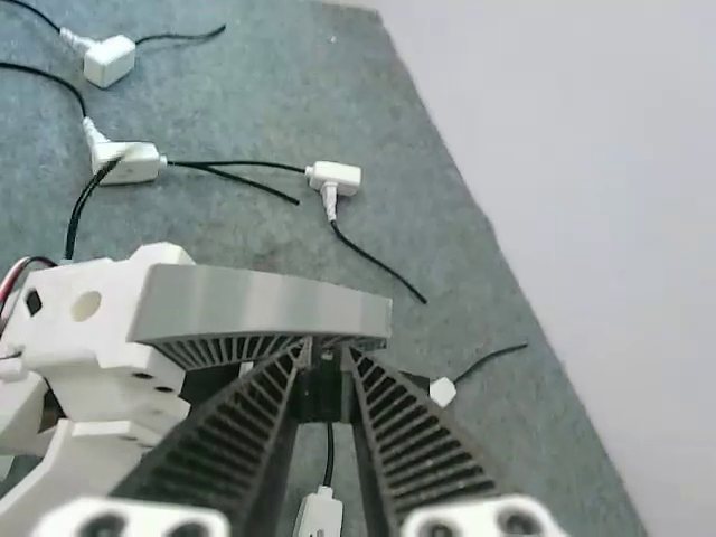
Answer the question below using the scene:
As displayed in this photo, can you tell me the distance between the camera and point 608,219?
19.47 inches

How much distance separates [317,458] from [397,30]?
1.886ft

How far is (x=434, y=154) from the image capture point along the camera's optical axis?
632 mm

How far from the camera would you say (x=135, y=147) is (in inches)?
16.50

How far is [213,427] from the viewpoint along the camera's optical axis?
0.09 meters

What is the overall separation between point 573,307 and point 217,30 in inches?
19.47

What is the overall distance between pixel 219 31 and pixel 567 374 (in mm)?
541

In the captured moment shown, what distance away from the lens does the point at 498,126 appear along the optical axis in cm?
58.6

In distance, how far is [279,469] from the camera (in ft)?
0.33

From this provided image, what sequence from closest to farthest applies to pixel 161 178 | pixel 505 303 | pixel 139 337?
pixel 139 337 → pixel 161 178 → pixel 505 303

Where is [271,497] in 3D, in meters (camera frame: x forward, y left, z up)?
(0.092, 0.018, -0.041)

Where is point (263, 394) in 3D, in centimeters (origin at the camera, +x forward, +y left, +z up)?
(10.7, 2.2, -2.6)

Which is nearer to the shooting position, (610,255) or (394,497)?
(394,497)

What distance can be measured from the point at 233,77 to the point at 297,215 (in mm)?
177

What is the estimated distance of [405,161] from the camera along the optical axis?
602 mm

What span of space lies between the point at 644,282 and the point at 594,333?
0.251 ft

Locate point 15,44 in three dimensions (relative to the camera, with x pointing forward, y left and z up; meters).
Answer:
(0.447, 0.316, 0.201)

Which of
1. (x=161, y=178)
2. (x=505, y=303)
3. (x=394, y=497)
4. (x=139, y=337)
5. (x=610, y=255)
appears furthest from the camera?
(x=505, y=303)

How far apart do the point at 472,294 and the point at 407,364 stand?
0.12 metres

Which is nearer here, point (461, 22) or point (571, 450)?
point (571, 450)

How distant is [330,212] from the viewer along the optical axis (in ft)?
1.65

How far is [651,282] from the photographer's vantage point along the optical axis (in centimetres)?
46.9

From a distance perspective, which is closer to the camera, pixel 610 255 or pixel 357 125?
pixel 610 255
